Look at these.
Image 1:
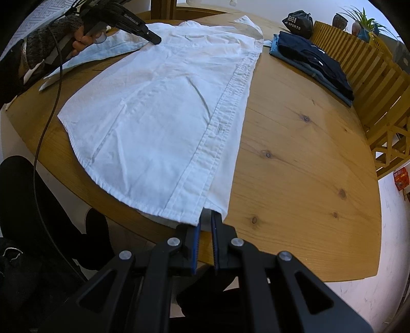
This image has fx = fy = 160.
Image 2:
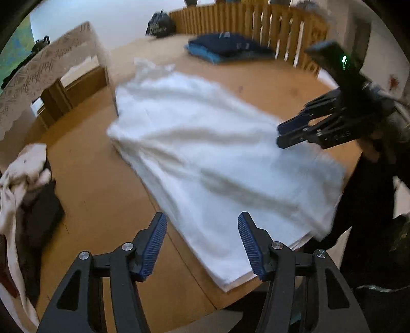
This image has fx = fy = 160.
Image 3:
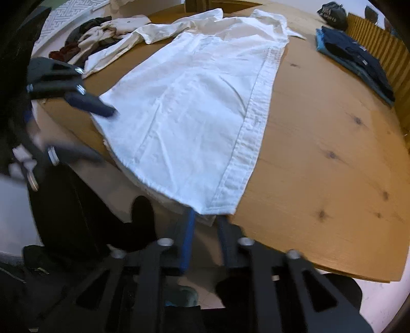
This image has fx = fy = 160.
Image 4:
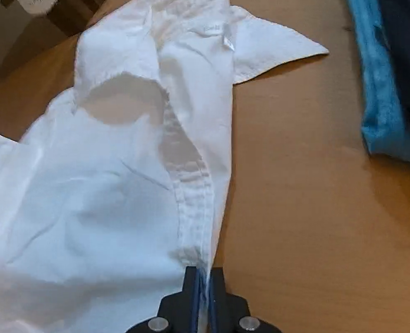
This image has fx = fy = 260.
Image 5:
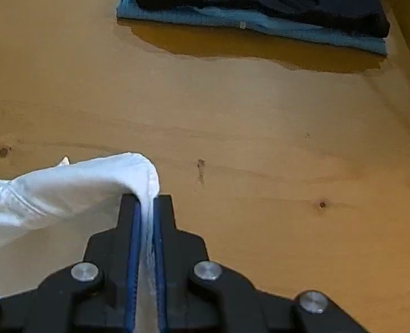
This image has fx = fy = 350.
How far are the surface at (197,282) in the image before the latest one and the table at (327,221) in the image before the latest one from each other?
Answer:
Somewhere around 6.3 centimetres.
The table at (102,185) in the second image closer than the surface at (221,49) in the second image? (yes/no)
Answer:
yes
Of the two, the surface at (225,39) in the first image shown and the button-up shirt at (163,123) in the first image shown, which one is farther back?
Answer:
Looks like the surface at (225,39) in the first image shown.
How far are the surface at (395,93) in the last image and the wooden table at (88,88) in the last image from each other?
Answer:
Around 31.6 centimetres.
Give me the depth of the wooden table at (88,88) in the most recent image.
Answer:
It's about 30.9 centimetres away.
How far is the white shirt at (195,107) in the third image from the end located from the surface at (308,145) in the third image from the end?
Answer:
It's about 14.4 centimetres.
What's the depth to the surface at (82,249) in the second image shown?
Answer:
About 16.7 centimetres.
